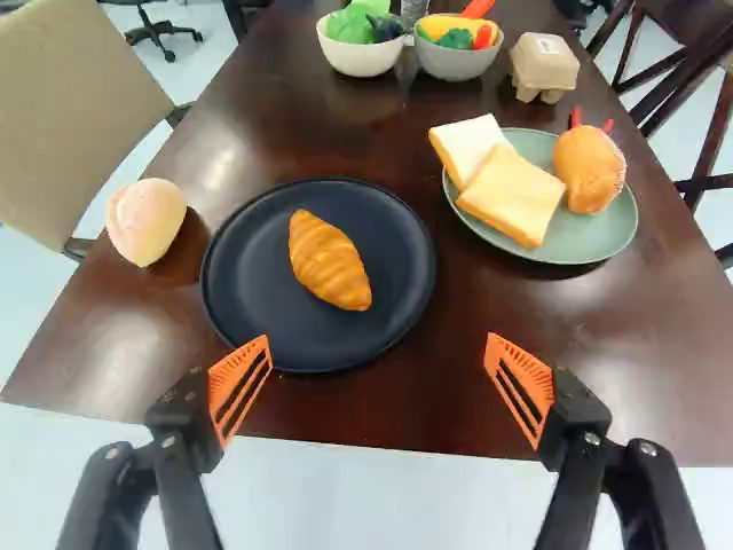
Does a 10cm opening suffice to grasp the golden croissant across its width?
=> Yes.
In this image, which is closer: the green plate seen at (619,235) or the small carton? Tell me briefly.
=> That's the green plate.
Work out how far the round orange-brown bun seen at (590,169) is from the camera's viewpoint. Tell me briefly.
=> Maybe 33.9cm.
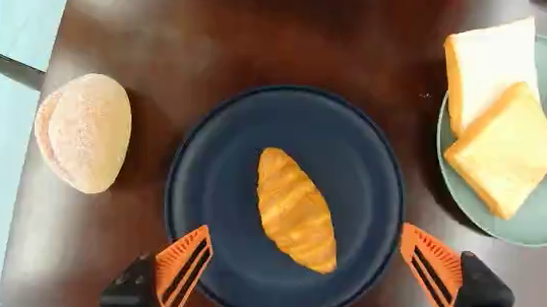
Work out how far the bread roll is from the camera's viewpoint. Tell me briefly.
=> Maybe 20.7cm.
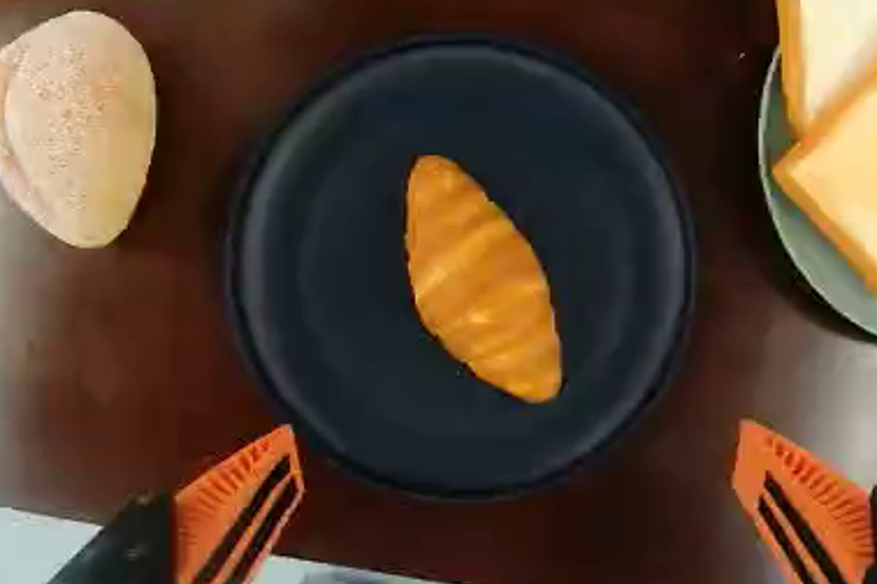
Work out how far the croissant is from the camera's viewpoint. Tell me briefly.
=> Maybe 27.7cm.
